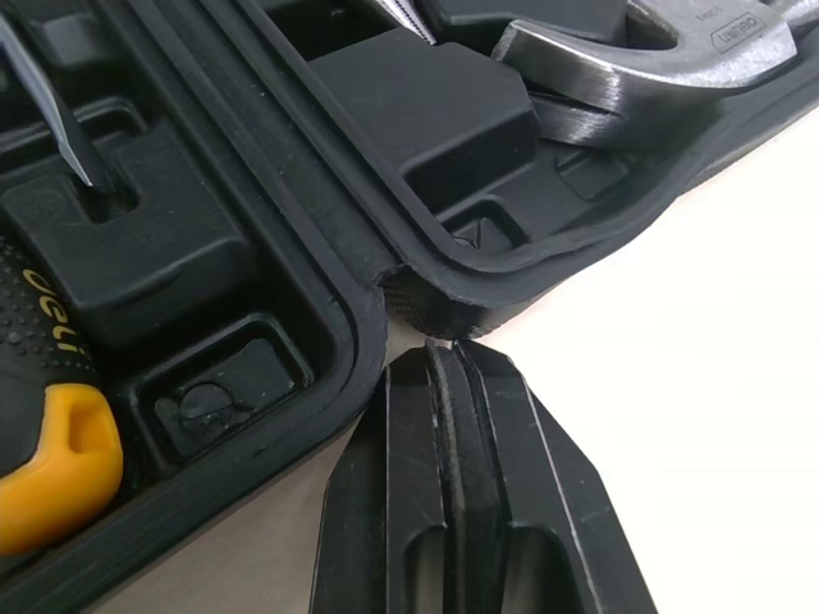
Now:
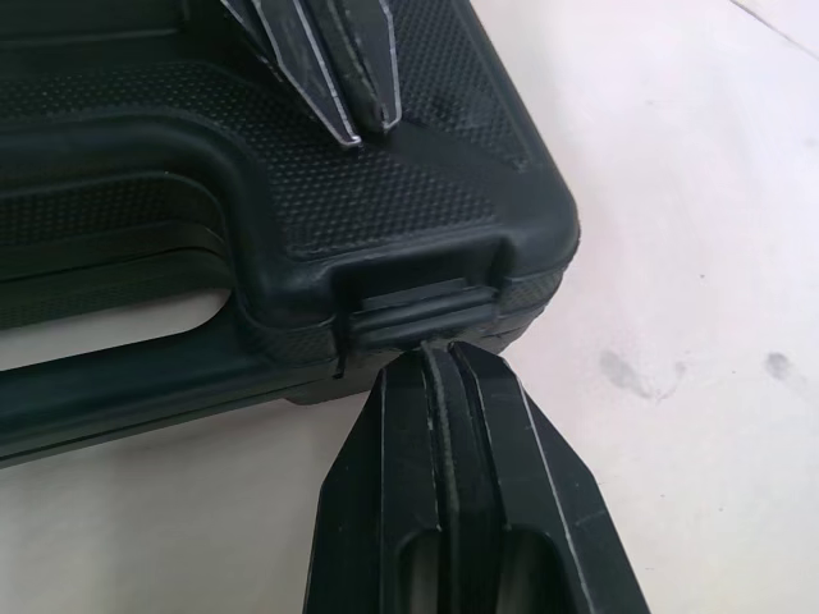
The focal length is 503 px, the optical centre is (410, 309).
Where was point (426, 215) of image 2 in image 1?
moved
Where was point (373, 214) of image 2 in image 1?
moved
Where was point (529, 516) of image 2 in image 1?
on the gripper
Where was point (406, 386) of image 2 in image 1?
on the gripper
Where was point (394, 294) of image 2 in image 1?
moved
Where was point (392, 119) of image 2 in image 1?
moved
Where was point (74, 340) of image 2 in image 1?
out of view
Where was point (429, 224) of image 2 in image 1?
moved
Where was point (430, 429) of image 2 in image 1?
on the gripper
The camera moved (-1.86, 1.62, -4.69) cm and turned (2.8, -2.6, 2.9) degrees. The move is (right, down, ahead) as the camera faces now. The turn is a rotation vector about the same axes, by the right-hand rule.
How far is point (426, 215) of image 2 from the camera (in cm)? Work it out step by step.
Same point in image 1: it moved, so can't triangulate
Estimated depth ≈ 8.5 cm
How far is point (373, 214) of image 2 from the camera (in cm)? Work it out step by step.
Same point in image 1: it moved, so can't triangulate
Estimated depth ≈ 8.3 cm
